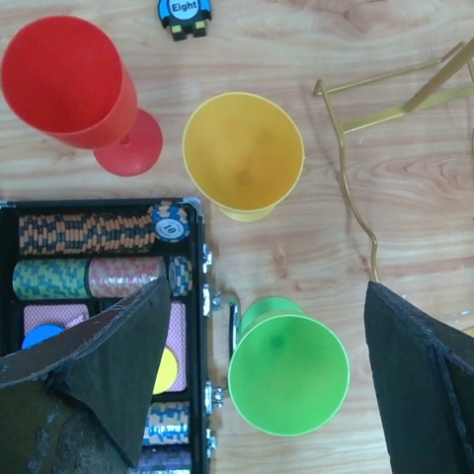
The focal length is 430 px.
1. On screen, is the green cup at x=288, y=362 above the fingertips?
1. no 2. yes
1. no
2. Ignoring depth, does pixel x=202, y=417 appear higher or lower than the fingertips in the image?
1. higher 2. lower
2. lower
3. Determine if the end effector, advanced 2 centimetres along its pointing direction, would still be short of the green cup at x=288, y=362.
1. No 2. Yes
2. Yes
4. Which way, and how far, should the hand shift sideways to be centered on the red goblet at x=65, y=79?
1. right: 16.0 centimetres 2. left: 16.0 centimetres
2. left: 16.0 centimetres
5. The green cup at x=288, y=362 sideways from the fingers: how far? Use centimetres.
Right: 1.6 centimetres.
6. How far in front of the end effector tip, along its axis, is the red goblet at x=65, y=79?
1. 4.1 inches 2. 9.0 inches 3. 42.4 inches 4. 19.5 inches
2. 9.0 inches
